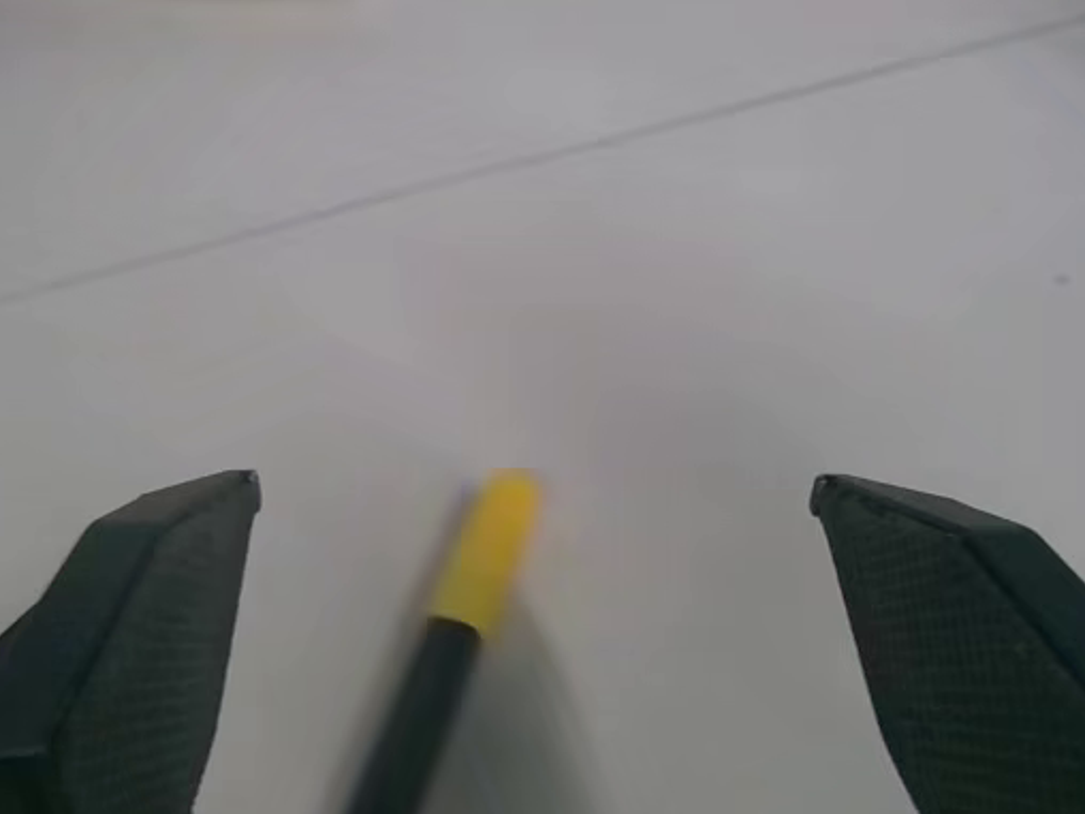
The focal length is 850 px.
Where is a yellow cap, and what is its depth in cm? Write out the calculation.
Location: (483, 560)
Edges: (457, 536), (521, 559)
Apparent size = sqrt((521 - 457)**2 + (559 - 536)**2) = 68 px
Actual size ~ 1.3 cm
Depth = focal length * actual size / apparent size = 850 * 1.3 / 68 = 16.2 cm
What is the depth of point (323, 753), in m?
0.133
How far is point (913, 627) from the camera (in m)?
0.081
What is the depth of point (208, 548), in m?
0.085
